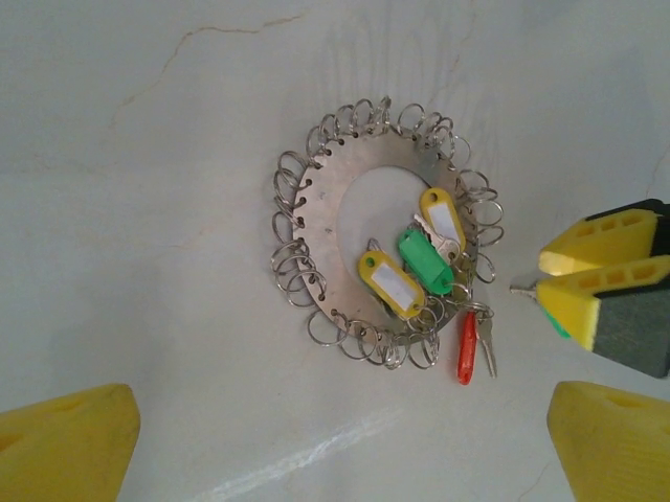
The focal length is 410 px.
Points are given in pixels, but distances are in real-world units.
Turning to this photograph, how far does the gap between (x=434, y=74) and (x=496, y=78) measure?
0.206 ft

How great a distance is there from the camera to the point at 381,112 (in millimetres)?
263

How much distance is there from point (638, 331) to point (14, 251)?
0.28 m

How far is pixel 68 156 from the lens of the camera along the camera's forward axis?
183 millimetres

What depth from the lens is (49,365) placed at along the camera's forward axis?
175 mm

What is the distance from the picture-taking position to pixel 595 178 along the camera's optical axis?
1.195 feet

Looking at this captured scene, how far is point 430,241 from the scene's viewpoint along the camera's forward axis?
27.1 cm

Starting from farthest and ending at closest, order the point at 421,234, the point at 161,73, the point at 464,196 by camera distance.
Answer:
the point at 464,196 → the point at 421,234 → the point at 161,73

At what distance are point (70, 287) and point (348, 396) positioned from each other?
15.3cm

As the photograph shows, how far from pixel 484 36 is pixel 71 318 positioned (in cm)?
32.9

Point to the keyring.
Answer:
(335, 231)

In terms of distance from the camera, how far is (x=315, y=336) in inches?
9.10

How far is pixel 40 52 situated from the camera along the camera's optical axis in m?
0.18

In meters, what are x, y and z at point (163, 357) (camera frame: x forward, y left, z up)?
(0.195, 0.082, -0.051)

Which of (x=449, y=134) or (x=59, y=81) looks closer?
(x=59, y=81)

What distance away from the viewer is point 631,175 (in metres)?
0.39

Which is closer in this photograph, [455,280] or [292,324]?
[292,324]

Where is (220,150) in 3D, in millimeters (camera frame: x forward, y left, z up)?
(214, 60, 52)
